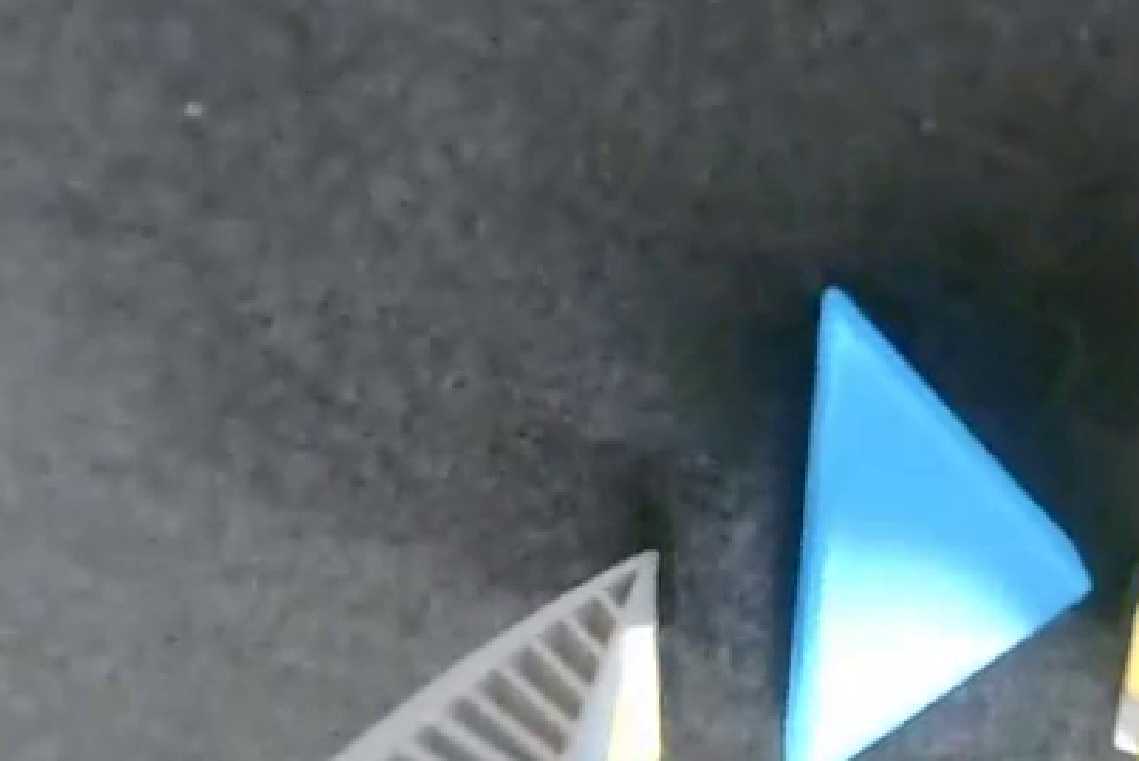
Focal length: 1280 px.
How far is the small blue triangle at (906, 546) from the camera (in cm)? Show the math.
True size ~ 2.4 cm
Edge pixels: (801, 537), (1082, 561)
Apparent size = sqrt((1082 - 801)**2 + (561 - 537)**2) = 282 px
Distance from the camera = focal length * true size / apparent size = 1280 * 2.4 / 282 = 10.9 cm
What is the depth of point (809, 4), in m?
0.091
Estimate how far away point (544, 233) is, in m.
0.098
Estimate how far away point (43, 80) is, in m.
0.093
